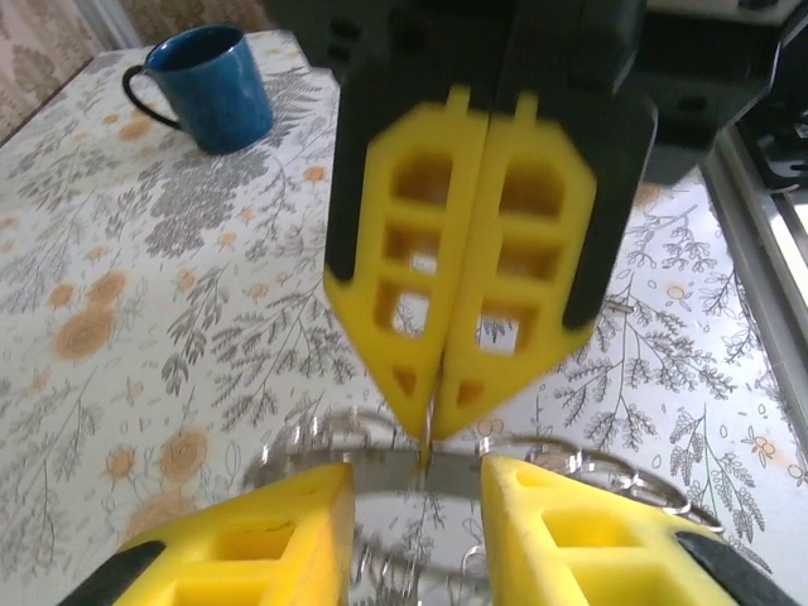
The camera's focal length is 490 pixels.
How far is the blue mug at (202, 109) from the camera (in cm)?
43.2
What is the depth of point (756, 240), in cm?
30.2
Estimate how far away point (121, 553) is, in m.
0.063
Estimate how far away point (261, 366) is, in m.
0.305
